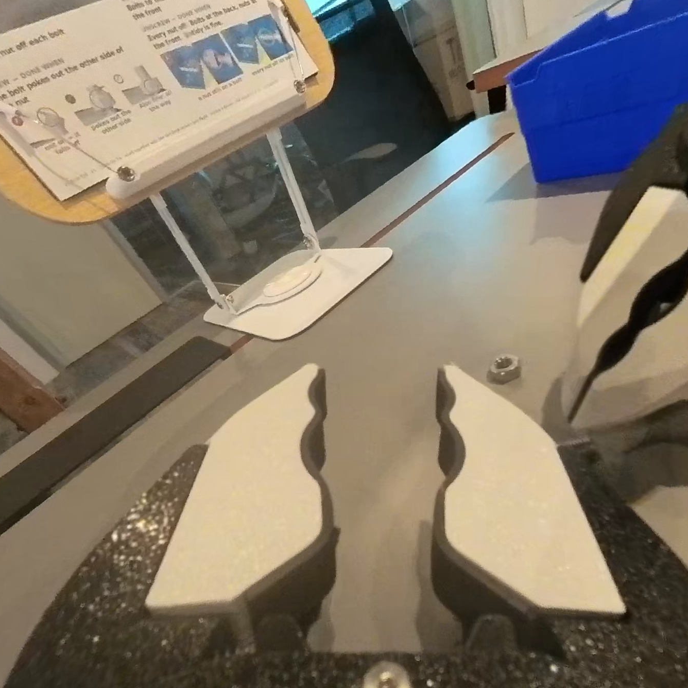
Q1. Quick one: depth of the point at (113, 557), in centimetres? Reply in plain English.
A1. The point at (113, 557) sits about 7 centimetres away.

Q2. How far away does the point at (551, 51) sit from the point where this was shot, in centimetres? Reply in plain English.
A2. I'd estimate 44 centimetres.

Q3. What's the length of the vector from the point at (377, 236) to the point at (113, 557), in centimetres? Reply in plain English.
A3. Roughly 50 centimetres.

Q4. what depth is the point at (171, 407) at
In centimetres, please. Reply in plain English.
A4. It's roughly 39 centimetres from the lens.

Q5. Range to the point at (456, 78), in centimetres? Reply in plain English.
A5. Depth: 393 centimetres.

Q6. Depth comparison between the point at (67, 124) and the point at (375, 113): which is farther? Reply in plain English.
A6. The point at (375, 113), it's more distant.

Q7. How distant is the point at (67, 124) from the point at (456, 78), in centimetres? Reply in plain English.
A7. approx 432 centimetres

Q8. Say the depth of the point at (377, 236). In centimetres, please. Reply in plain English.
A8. Depth: 53 centimetres.

